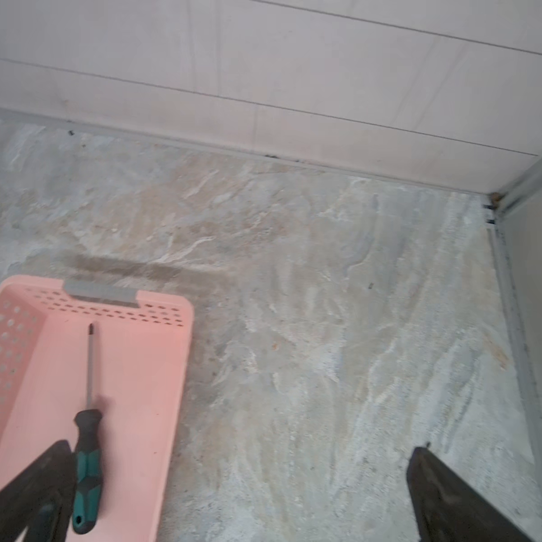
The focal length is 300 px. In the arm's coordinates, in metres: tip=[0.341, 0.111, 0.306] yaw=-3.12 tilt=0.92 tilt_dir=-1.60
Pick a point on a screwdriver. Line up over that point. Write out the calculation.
Screwdriver: at (87, 450)
Spot straight below the gripper: (236, 445)
Gap right in the picture ≈ -0.160 m
Gap up in the picture ≈ -0.003 m
Picture right, in the arm's axes = (cos(yaw), sin(yaw)) = (cos(-3.12), sin(-3.12)) = (-1.000, -0.022)
Picture up, in the arm's axes = (-sin(yaw), cos(yaw)) = (0.022, -1.000)
Move = gap right × picture right + gap up × picture up = -0.160 × (-1.000, -0.022) + (-0.003) × (0.022, -1.000) = (0.160, 0.007) m
Goal = tip + move = (0.341, 0.111) + (0.160, 0.007) = (0.501, 0.118) m
Distance to move = √(0.160² + 0.007²) = 0.160 m
Lined up already (within 0.02 m)? 0.160 ≥ 0.02, so no
